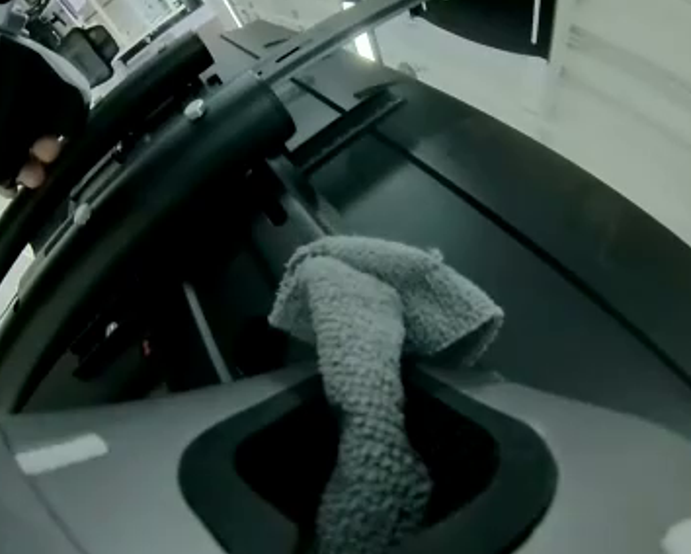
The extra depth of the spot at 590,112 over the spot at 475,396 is 97.1 centimetres.
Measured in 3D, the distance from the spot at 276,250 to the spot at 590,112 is 175.7 centimetres.
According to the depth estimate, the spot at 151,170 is 13.9 centimetres from the camera.
